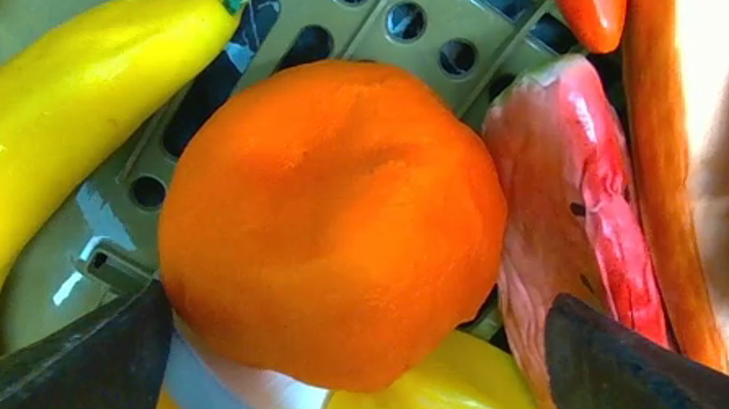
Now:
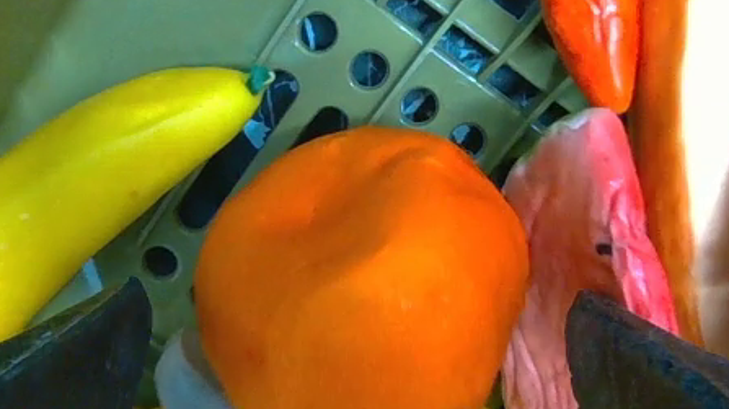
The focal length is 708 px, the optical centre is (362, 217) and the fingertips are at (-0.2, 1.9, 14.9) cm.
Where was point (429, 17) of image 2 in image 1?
out of view
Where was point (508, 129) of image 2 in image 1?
[498, 43]
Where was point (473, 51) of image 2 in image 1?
out of view
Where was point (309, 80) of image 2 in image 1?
out of view
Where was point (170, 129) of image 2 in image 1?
[147, 55]
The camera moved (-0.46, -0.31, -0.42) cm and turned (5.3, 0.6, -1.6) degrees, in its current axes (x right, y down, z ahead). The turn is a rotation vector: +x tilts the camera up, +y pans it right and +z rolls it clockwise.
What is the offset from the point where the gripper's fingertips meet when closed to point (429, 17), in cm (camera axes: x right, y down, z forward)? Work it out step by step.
Match in image 1: out of view, so can't triangulate
Depth: about 17.7 cm
Right of the camera = (x - centre x) * depth / focal length = (429 - 362) * 17.7 / 708 = 1.7 cm
Down from the camera = (y - centre y) * depth / focal length = (17 - 217) * 17.7 / 708 = -5.0 cm
From the fingertips = (right, down, depth) - fingertips = (1.7, -5.0, 17.7) - (-0.2, 1.9, 14.9) = (1.9, -6.9, 2.8) cm
Would closing now pinch that exact spot? no
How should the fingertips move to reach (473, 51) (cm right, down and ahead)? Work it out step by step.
Match in image 1: out of view, so can't triangulate
Depth: about 17.8 cm
Right of the camera = (x - centre x) * depth / focal length = (473 - 362) * 17.8 / 708 = 2.8 cm
Down from the camera = (y - centre y) * depth / focal length = (51 - 217) * 17.8 / 708 = -4.2 cm
From the fingertips = (right, down, depth) - fingertips = (2.8, -4.2, 17.8) - (-0.2, 1.9, 14.9) = (3.0, -6.1, 2.9) cm
Would closing now pinch that exact spot? no
